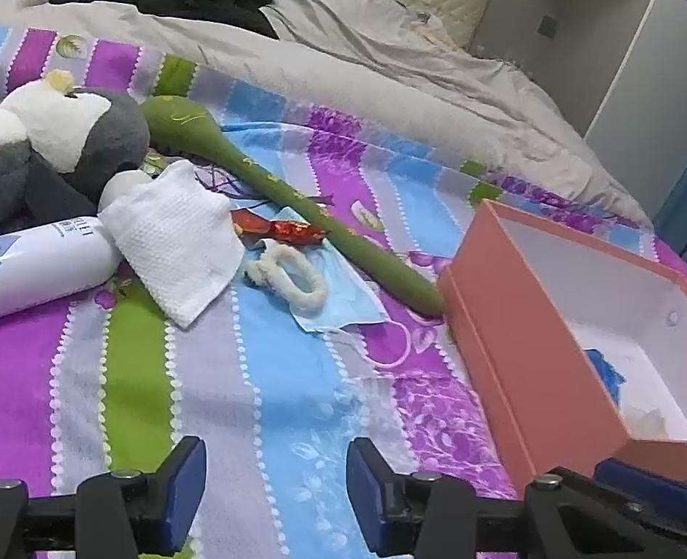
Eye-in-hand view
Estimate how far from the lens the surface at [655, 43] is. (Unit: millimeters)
Approximately 1752 millimeters.
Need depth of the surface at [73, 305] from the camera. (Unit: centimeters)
About 40.1 centimeters.
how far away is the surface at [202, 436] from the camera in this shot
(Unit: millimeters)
The camera is 336 millimeters from the surface at [202, 436].
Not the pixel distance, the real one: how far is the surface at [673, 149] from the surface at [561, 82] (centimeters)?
Approximately 61.3 centimeters.
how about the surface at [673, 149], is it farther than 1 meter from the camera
Yes.
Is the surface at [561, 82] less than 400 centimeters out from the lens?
Yes.
